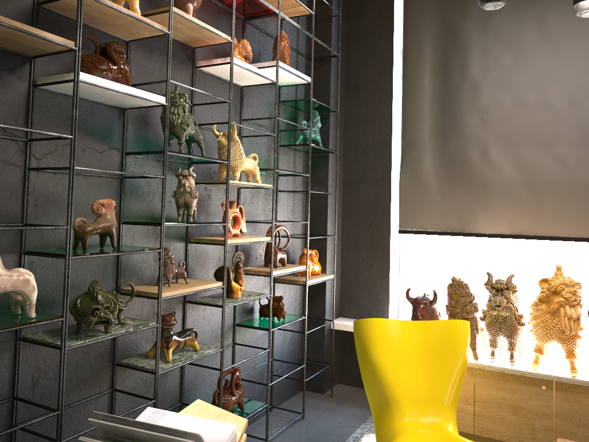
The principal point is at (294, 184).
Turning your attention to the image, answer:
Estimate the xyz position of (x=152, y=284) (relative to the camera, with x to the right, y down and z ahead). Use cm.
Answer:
(-72, 51, 259)

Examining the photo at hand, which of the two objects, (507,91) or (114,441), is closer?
(114,441)

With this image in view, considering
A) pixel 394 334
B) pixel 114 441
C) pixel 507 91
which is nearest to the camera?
pixel 114 441

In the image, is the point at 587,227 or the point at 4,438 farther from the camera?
the point at 587,227

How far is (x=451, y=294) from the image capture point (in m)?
3.31

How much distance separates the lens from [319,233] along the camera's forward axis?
418cm

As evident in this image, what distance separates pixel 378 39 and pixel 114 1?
258 cm

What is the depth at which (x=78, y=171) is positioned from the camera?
2250mm

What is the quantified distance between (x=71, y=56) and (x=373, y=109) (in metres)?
2.68

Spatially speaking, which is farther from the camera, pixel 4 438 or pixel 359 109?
pixel 359 109

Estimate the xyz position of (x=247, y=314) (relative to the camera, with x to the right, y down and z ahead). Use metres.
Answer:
(-0.32, 0.88, 3.44)

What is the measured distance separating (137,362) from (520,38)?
3417 mm

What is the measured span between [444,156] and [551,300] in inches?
55.5

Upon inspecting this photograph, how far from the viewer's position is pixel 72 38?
2.22 m

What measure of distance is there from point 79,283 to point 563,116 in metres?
3.34

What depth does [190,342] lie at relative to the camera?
261 centimetres

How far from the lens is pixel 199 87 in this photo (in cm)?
299

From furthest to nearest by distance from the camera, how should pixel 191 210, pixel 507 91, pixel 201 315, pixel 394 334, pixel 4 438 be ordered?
pixel 507 91 > pixel 201 315 > pixel 394 334 > pixel 191 210 > pixel 4 438

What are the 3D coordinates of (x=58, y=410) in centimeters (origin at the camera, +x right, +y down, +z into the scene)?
(-86, 83, 186)

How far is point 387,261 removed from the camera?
4.20 meters

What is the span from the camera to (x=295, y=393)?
4.06 m

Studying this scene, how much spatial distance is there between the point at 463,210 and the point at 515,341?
108 cm

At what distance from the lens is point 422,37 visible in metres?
4.17
